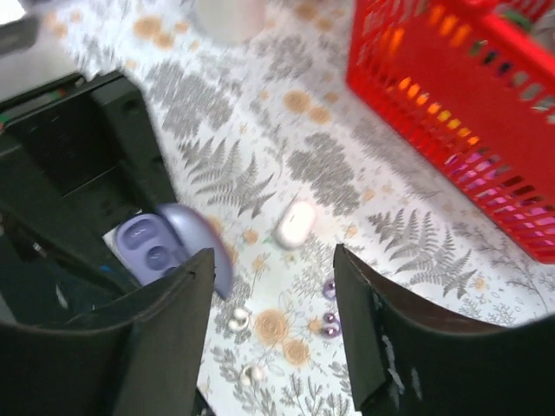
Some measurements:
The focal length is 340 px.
the glossy purple earbud at (332, 328) distance (gripper tips): 0.297 m
